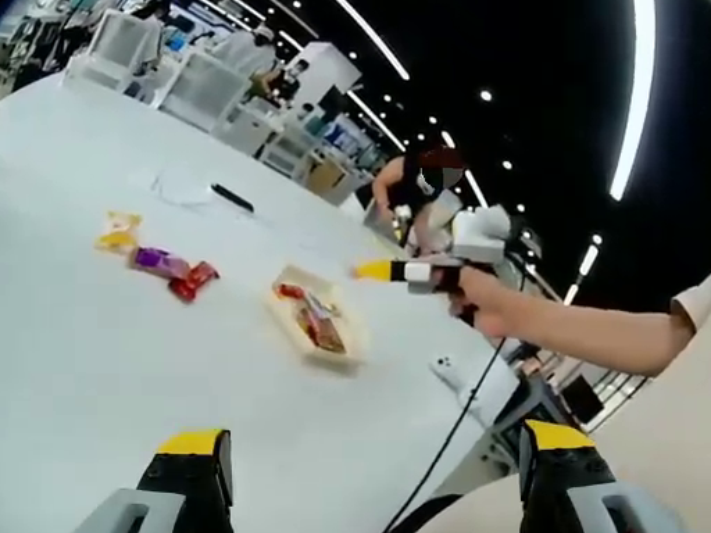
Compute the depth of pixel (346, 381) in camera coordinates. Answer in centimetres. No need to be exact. 44 cm.
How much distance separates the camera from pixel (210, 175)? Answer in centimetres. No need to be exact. 67 cm.
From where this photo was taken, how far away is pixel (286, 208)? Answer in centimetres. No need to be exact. 91 cm.
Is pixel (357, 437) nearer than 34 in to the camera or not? Yes.
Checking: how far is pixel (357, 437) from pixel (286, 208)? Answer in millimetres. 731 mm.
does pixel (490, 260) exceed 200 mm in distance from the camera Yes.
